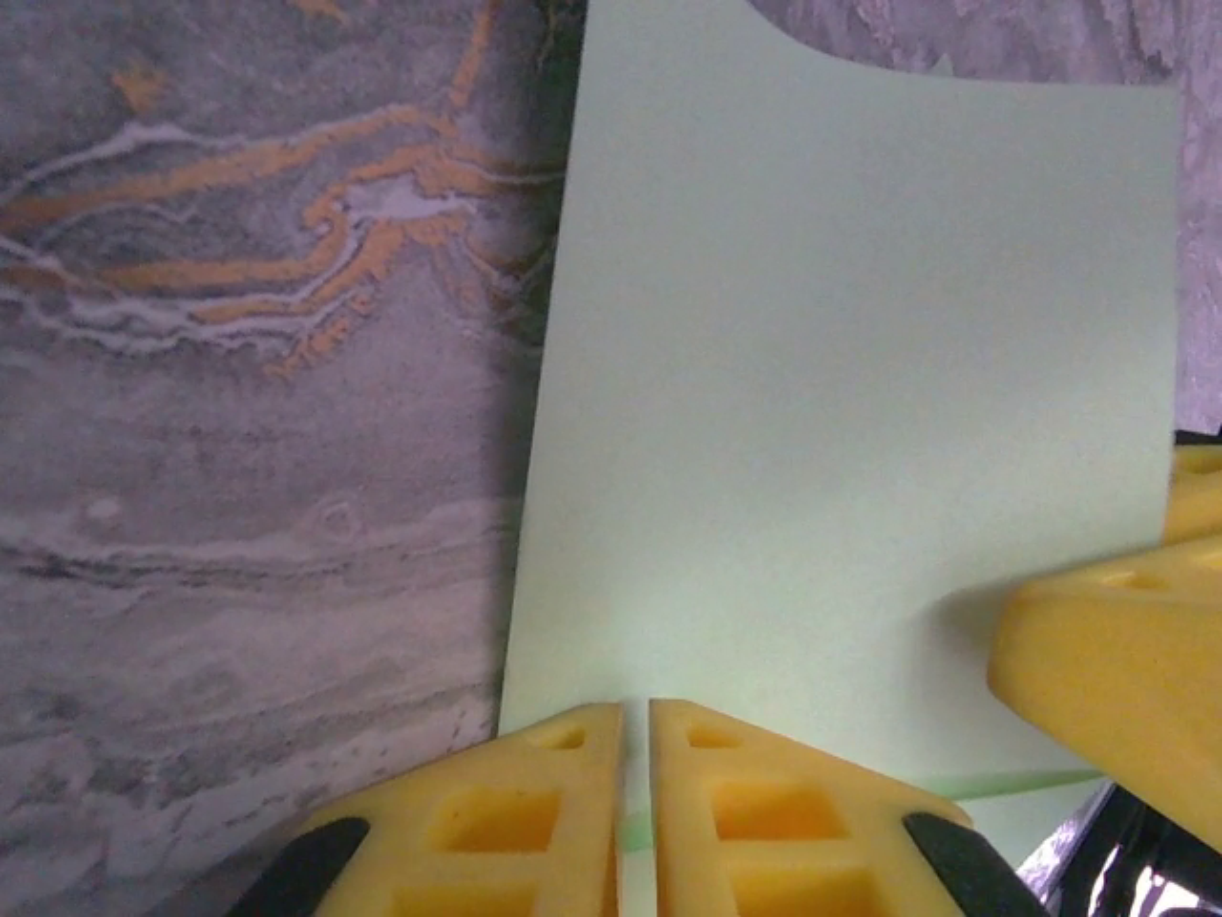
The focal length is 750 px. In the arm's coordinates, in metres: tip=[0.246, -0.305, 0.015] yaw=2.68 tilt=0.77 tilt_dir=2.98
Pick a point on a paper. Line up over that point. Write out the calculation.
Paper: pixel (860, 358)
Going straight down, the gripper lands at: (620, 734)
Error right in the picture ~ 0.034 m
Error up in the picture ~ 0.046 m
Picture right, in the arm's axes = (cos(yaw), sin(yaw)) = (cos(2.68), sin(2.68)) = (-0.895, 0.445)
Picture up, in the arm's axes = (-sin(yaw), cos(yaw)) = (-0.445, -0.895)
Move = error right * picture right + error up * picture up = 0.034 * (-0.895, 0.445) + 0.046 * (-0.445, -0.895) = (-0.051, -0.026) m
Target = tip + move = (0.246, -0.305) + (-0.051, -0.026) = (0.195, -0.331) m
Length of the move = sqrt((-0.051)**2 + (-0.026)**2) = 0.057 m
Already lined up (within 0.02 m)? 0.057 >= 0.02, so no
